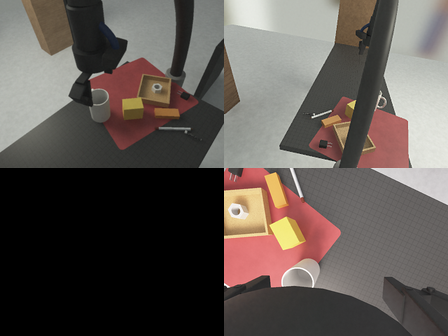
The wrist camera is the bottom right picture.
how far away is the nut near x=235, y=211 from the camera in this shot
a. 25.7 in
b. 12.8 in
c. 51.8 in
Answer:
b
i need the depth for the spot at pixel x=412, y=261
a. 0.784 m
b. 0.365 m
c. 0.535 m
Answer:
b
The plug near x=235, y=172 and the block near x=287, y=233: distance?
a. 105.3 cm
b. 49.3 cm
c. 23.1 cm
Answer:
c
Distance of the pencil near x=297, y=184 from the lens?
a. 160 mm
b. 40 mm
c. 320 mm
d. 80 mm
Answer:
c
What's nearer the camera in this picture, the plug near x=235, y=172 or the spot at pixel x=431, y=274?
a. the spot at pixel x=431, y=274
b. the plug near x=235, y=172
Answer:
b
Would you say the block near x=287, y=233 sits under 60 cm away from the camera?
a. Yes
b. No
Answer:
a
